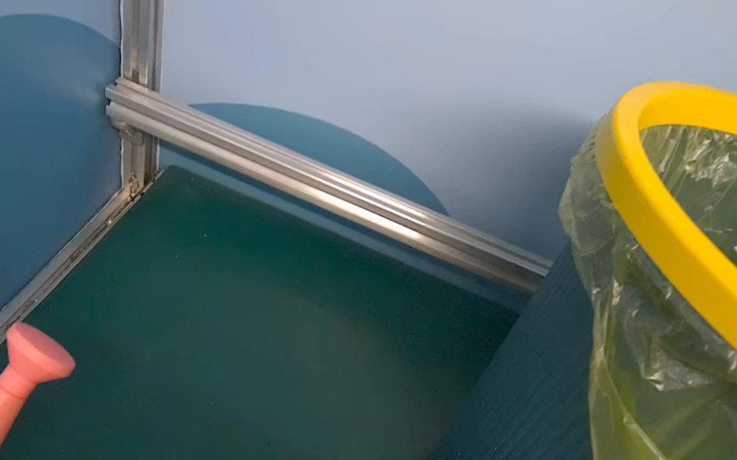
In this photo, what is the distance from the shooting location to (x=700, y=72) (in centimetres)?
48.5

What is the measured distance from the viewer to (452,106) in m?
0.530

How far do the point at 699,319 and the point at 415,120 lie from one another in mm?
373

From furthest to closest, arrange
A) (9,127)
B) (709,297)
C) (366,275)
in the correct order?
(366,275) > (9,127) > (709,297)

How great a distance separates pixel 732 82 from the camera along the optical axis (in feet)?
1.591

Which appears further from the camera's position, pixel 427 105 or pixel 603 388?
pixel 427 105

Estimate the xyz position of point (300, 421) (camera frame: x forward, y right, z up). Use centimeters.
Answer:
(43.6, -6.0, -15.5)

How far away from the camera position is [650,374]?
0.711ft

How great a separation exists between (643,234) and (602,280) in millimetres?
29

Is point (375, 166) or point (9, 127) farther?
point (375, 166)

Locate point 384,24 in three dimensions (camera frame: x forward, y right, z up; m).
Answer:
(0.503, 0.009, 0.163)

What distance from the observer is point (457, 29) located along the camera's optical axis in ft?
1.625

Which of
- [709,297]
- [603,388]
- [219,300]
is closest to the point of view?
[709,297]

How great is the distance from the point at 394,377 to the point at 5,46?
412 millimetres

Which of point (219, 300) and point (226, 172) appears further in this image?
point (226, 172)

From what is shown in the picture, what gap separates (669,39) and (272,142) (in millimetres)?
343

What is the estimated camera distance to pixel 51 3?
417 millimetres

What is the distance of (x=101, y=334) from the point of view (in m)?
0.425

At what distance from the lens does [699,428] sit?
20.6 centimetres

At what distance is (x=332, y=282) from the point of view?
0.572m

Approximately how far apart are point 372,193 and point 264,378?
0.681 ft

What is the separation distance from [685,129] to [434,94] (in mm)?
231

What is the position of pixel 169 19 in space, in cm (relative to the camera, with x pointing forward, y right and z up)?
(53.2, -19.9, 19.0)
